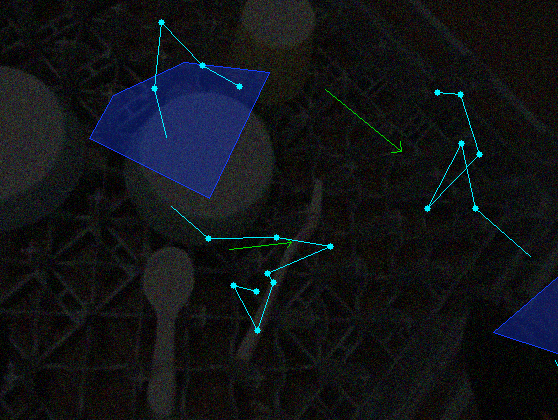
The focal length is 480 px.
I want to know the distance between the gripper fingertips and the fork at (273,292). 29.3 cm
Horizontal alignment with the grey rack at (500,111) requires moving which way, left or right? Right
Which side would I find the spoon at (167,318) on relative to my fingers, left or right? Left
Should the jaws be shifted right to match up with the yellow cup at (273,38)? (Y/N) Y
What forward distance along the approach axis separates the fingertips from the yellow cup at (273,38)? 30.1 cm
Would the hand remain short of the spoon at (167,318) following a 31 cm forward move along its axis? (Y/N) N
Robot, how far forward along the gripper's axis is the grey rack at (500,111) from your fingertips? 33.3 cm
